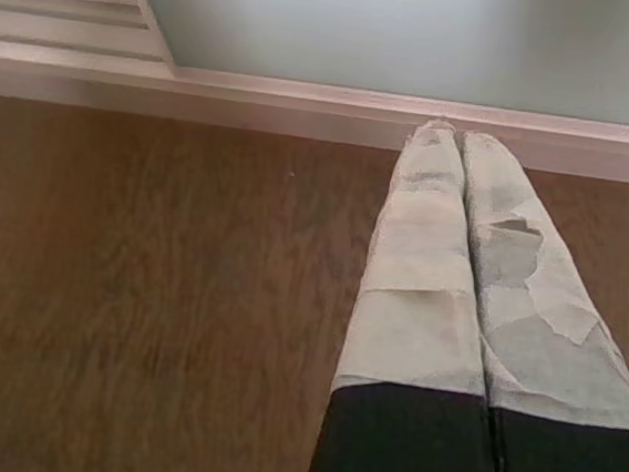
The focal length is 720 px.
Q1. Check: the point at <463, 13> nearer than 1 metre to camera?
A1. Yes

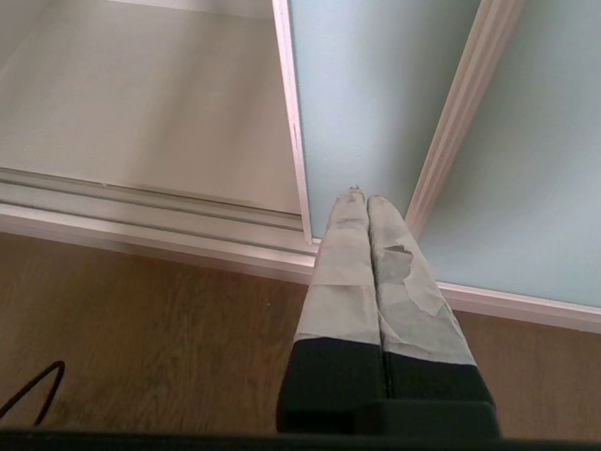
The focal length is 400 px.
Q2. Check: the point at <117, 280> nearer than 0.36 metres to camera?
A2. No

